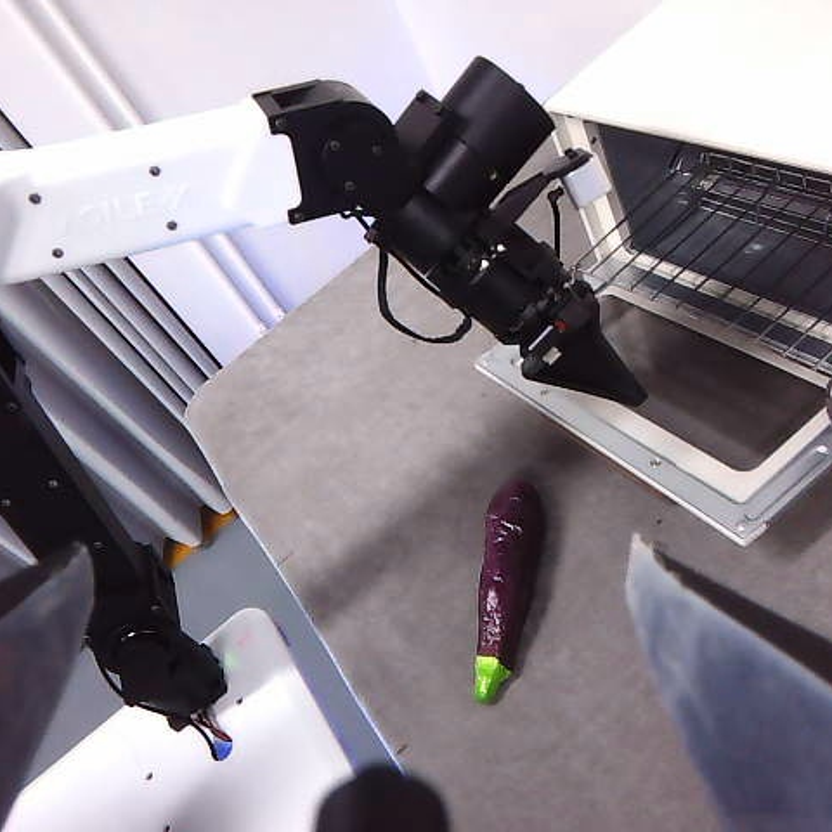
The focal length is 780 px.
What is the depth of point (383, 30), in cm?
145.7
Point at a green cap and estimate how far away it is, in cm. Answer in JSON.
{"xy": [493, 675], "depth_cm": 53.5}
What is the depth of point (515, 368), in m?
0.67
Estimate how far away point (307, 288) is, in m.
1.67
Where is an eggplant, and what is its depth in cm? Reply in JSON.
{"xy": [513, 520], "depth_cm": 58.3}
